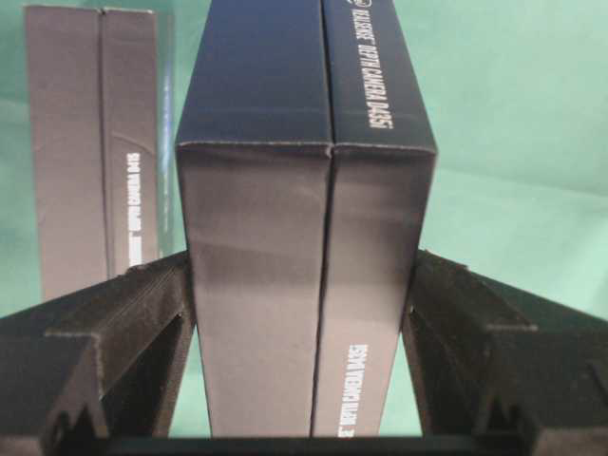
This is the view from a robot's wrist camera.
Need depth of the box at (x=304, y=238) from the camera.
118 millimetres
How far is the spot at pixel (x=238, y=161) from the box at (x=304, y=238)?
22 millimetres
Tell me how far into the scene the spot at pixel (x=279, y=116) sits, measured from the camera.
110 millimetres
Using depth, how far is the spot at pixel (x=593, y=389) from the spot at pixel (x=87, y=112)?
243 millimetres
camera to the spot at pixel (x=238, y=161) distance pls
106 millimetres
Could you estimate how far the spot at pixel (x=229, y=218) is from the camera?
115 millimetres
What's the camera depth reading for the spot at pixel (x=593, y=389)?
78 millimetres
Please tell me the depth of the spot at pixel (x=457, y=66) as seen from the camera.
370 millimetres
